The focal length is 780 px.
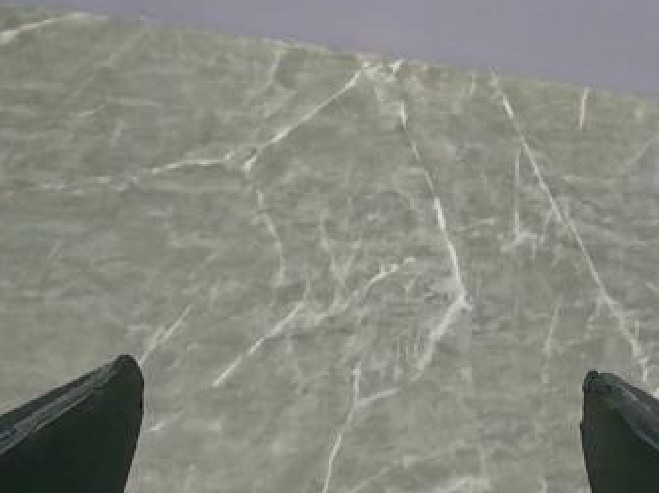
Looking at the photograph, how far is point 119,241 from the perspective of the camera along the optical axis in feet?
1.657

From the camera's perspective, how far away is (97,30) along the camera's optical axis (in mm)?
638

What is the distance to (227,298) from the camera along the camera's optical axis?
49.0 centimetres

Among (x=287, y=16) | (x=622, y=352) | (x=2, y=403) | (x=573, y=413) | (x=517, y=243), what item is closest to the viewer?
(x=2, y=403)

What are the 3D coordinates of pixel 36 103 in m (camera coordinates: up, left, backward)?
(0.101, 0.208, -0.573)

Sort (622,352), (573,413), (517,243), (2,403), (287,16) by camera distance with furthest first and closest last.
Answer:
(287,16) > (517,243) > (622,352) > (573,413) > (2,403)

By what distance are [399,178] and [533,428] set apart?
0.712 feet

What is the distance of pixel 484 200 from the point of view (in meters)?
0.587

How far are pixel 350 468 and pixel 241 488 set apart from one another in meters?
0.061

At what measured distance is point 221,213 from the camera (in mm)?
534

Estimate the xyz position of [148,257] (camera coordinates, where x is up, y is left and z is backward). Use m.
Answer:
(-0.007, 0.113, -0.501)

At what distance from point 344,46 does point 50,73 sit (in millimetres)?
240

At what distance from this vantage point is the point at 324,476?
1.386 feet

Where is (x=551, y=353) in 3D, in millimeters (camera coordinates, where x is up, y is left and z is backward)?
(-72, -148, -502)

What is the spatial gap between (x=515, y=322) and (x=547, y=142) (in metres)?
0.198

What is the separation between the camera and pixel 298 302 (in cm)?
49.6

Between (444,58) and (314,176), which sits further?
(444,58)

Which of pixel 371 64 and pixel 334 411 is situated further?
pixel 371 64

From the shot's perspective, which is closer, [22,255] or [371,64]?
[22,255]

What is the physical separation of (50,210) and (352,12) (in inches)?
11.80

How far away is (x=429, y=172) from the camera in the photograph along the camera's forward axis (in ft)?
1.956

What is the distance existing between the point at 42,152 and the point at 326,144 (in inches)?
7.88

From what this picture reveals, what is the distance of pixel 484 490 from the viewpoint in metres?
0.431
